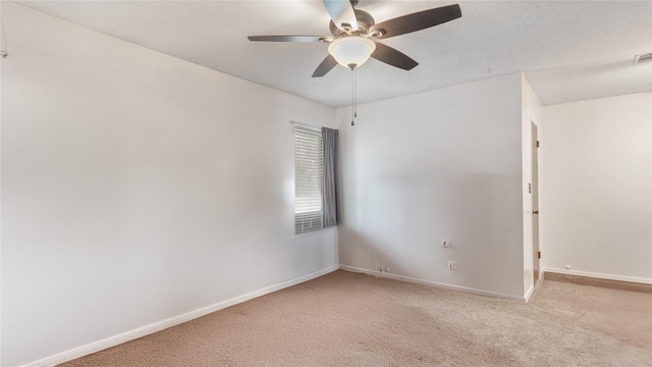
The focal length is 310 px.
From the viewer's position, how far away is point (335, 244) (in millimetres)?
5141

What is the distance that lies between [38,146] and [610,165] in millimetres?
6494

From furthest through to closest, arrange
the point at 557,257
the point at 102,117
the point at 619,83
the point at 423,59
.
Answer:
the point at 557,257 → the point at 619,83 → the point at 423,59 → the point at 102,117

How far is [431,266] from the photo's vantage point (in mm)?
4215

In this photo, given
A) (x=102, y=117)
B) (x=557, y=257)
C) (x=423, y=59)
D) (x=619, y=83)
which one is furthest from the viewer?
(x=557, y=257)

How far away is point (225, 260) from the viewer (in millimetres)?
3525

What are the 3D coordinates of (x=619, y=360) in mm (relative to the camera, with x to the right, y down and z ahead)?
(2225, 1338, 2383)

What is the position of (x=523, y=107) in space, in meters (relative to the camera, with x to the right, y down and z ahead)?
(2.25, -0.87, 3.60)

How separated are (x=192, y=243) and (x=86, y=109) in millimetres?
1499

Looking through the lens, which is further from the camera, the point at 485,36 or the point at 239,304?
the point at 239,304

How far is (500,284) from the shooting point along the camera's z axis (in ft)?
12.1

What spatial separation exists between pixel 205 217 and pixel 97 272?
3.41 ft

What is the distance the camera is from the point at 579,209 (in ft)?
15.3

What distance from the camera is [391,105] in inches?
180

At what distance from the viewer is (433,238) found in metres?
4.20

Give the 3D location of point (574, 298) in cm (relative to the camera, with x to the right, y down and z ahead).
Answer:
(293, 136, 372)

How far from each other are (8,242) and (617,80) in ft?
20.1

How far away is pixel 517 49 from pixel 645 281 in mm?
3779

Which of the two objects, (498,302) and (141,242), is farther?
(498,302)

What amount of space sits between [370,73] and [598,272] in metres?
4.33

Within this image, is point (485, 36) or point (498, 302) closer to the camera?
point (485, 36)

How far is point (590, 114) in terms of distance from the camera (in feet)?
15.1

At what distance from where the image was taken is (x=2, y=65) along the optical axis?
2.19 metres
